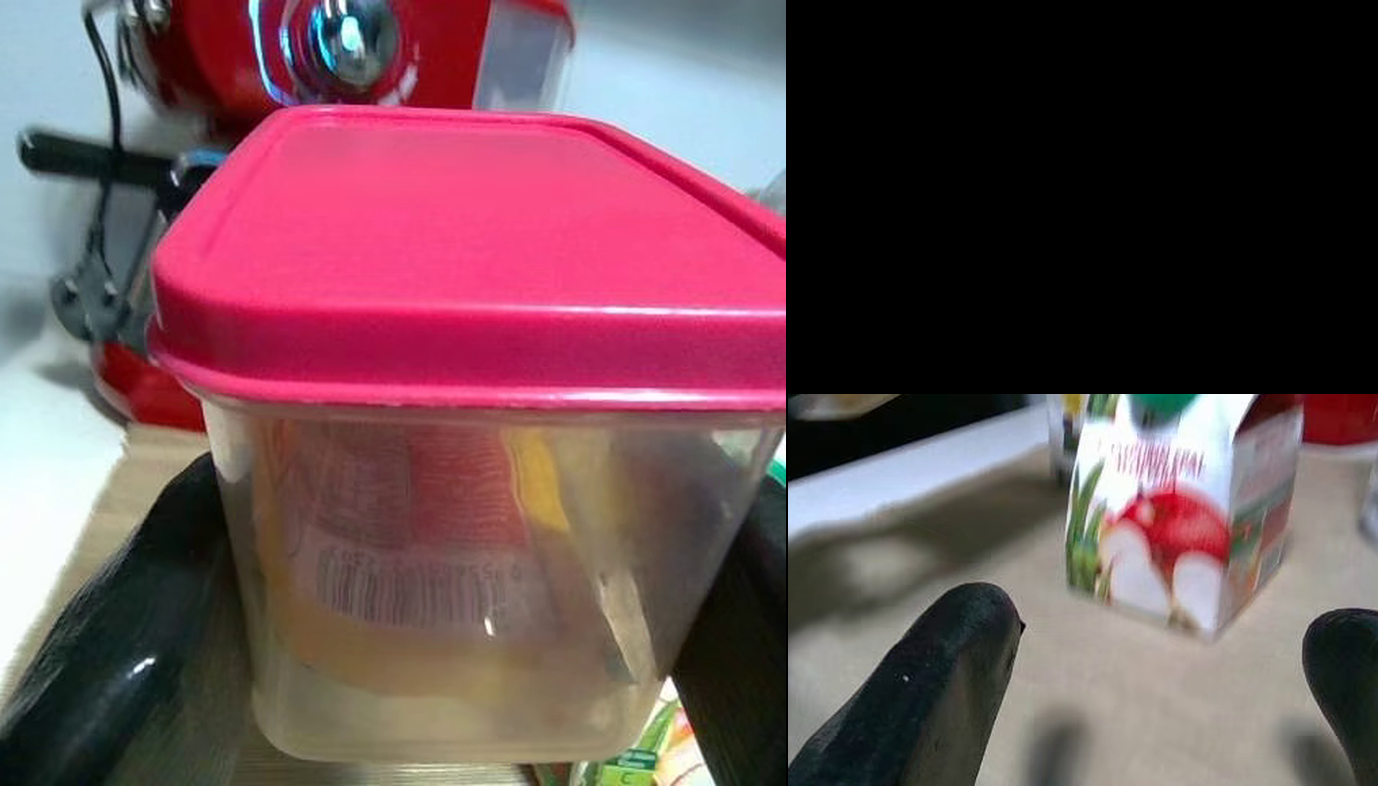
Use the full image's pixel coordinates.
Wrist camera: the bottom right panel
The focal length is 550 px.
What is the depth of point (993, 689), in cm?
9.1
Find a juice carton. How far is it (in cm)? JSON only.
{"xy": [1180, 450], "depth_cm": 17.5}
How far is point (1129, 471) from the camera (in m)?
0.189
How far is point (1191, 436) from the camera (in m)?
0.173
